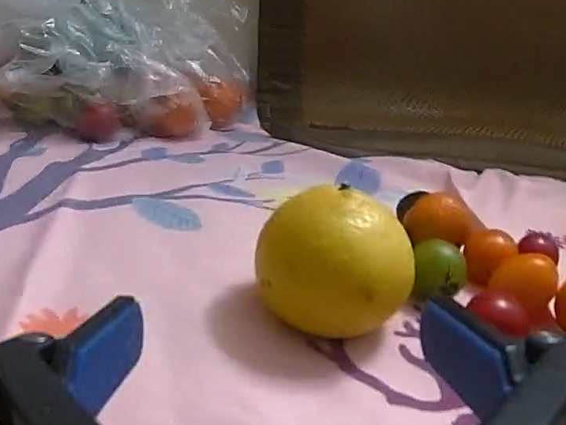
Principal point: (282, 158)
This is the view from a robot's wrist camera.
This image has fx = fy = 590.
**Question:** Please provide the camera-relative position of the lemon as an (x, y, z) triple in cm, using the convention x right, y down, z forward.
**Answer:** (1.6, 3.5, 20.9)

